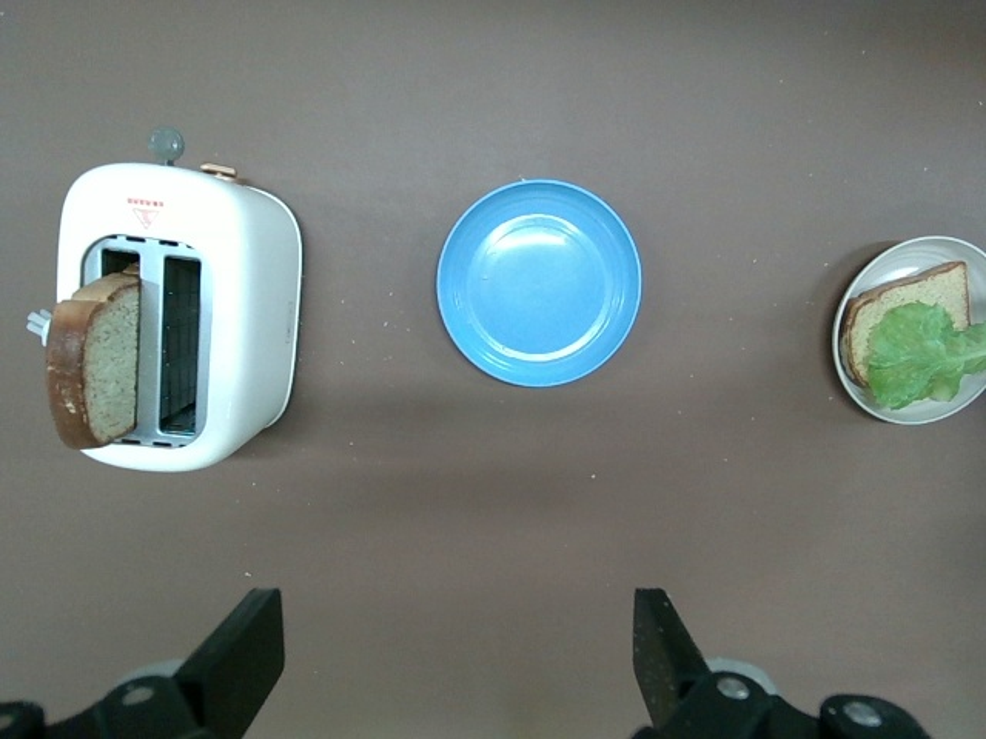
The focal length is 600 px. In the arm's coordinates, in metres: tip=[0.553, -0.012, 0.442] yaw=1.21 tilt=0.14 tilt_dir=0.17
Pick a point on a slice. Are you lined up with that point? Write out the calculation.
Slice: pixel (94, 334)
Spot straight below the gripper: (457, 348)
Error right in the picture ≈ -0.221 m
Error up in the picture ≈ 0.051 m
Picture right, in the arm's axes = (cos(yaw), sin(yaw)) = (cos(1.21), sin(1.21)) = (0.353, 0.936)
Picture up, in the arm's axes = (-sin(yaw), cos(yaw)) = (-0.936, 0.353)
Move = error right * picture right + error up * picture up = -0.221 * (0.353, 0.936) + 0.051 * (-0.936, 0.353) = (-0.126, -0.189) m
Goal = tip + move = (0.553, -0.012) + (-0.126, -0.189) = (0.427, -0.201) m
Length of the move = sqrt((-0.126)^2 + (-0.189)^2) = 0.227 m
Lined up (within 0.02 m)? 0.227 >= 0.02, so no
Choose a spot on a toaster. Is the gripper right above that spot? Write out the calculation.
Toaster: pixel (213, 245)
Spot straight below the gripper: (457, 348)
Error right in the picture ≈ -0.166 m
Error up in the picture ≈ 0.104 m
Picture right, in the arm's axes = (cos(yaw), sin(yaw)) = (cos(1.21), sin(1.21)) = (0.353, 0.936)
Picture up, in the arm's axes = (-sin(yaw), cos(yaw)) = (-0.936, 0.353)
Move = error right * picture right + error up * picture up = -0.166 * (0.353, 0.936) + 0.104 * (-0.936, 0.353) = (-0.156, -0.119) m
Goal = tip + move = (0.553, -0.012) + (-0.156, -0.119) = (0.397, -0.131) m
Length of the move = sqrt((-0.156)^2 + (-0.119)^2) = 0.196 m
Lined up (within 0.02 m)? 0.196 >= 0.02, so no
